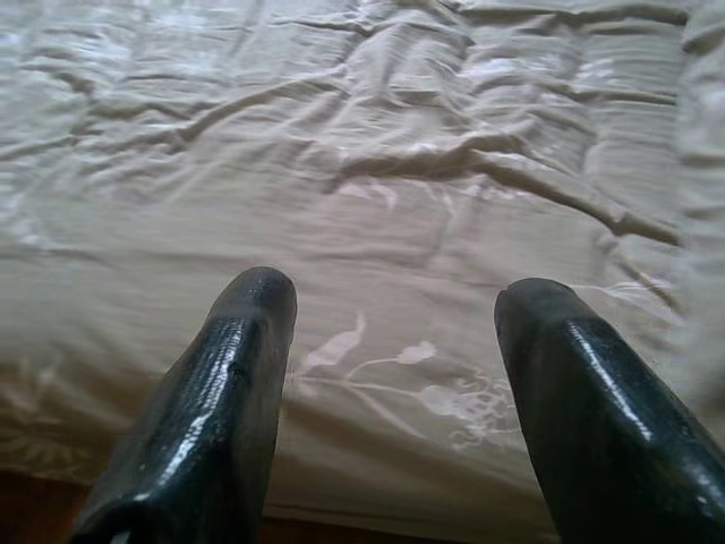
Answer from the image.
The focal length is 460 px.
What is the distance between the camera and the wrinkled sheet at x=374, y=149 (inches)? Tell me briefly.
From the lens, the wrinkled sheet at x=374, y=149 is about 18.2in away.

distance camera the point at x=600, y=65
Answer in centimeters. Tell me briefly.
Relative to the camera, the point at x=600, y=65 sits at a depth of 55.6cm.

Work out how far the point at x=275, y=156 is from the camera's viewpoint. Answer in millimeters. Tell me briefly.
From where the picture was taken, the point at x=275, y=156 is about 463mm away.

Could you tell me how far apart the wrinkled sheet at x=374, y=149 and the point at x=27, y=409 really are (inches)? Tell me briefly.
The 3D distance between the wrinkled sheet at x=374, y=149 and the point at x=27, y=409 comes to 14.8in.

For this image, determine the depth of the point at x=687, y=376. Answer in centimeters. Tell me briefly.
From the lens, the point at x=687, y=376 is about 33.2cm away.

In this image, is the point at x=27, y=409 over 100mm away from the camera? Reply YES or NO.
YES

